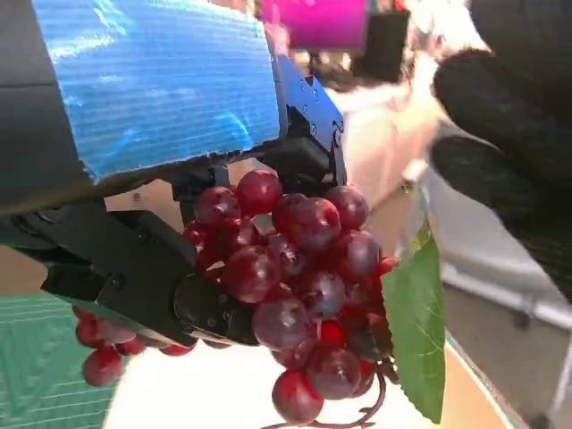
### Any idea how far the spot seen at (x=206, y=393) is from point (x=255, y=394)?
approximately 3.7 cm

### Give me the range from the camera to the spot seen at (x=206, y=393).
approximately 26.7 cm

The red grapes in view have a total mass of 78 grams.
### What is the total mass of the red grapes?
78 grams

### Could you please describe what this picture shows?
A black mechanical gripper with blue tape on it is positioned at a bunch of red grapes, with a green leaf beside them and a brightly lit, blurred background.

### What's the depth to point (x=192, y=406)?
approximately 25.7 cm

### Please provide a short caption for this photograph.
Robotic gripper at a bunch of red grapes

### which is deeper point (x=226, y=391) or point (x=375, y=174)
point (x=375, y=174)

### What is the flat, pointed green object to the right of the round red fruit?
A leaf

